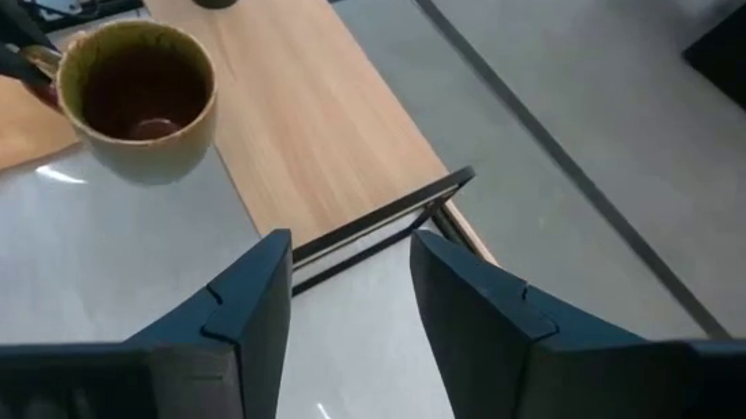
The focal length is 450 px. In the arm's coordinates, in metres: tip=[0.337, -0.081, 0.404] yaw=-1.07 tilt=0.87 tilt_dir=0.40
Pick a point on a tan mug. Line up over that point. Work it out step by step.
Tan mug: pixel (134, 91)
Spot straight below the gripper: (282, 377)
Offset right in the image ≈ -0.138 m
Offset up in the image ≈ 0.187 m
Image right, in the arm's axes = (cos(yaw), sin(yaw)) = (cos(-1.07), sin(-1.07)) = (0.480, -0.877)
Image up, in the arm's axes = (-sin(yaw), cos(yaw)) = (0.877, 0.480)
Move = offset right · image right + offset up · image up = -0.138 · (0.480, -0.877) + 0.187 · (0.877, 0.480) = (0.098, 0.211) m
Goal = tip + move = (0.337, -0.081) + (0.098, 0.211) = (0.435, 0.130) m
Distance to move = √(0.098² + 0.211²) = 0.233 m
Lined up before the move (within 0.02 m)? 0.233 ≥ 0.02, so no
